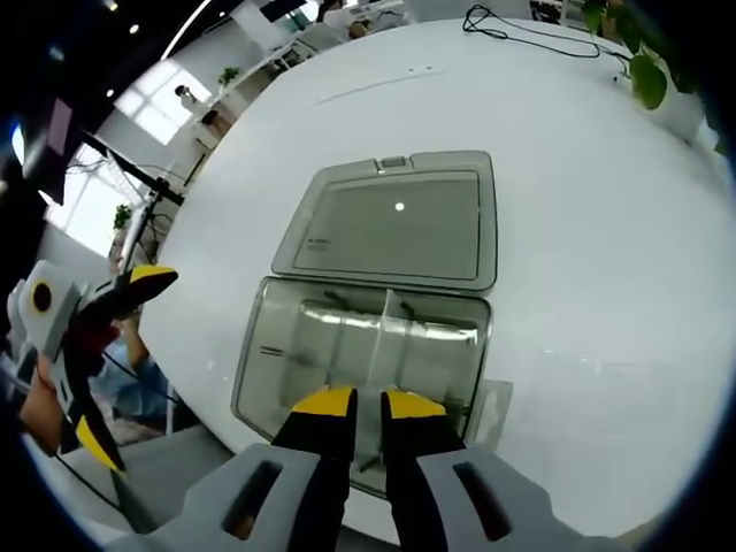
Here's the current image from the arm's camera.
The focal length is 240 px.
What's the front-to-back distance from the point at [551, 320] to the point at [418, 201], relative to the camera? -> 45 millimetres
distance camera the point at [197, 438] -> 199 millimetres
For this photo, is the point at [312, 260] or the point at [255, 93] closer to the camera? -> the point at [312, 260]
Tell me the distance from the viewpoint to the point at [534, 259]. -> 142 millimetres
